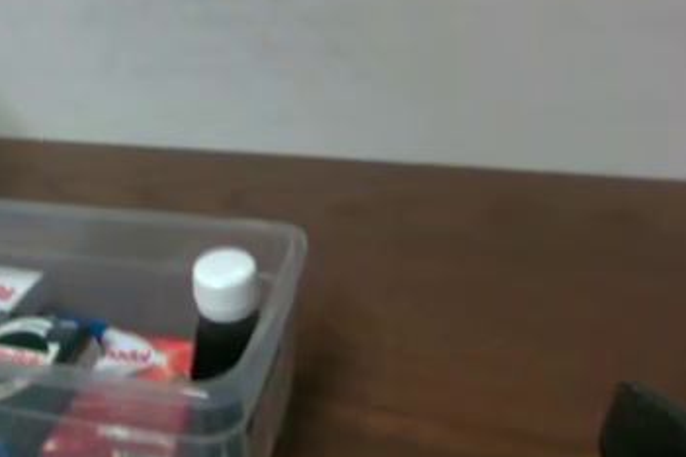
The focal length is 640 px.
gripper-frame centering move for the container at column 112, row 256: 10.8 cm left; 12.1 cm down.
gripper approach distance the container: 26.3 cm.
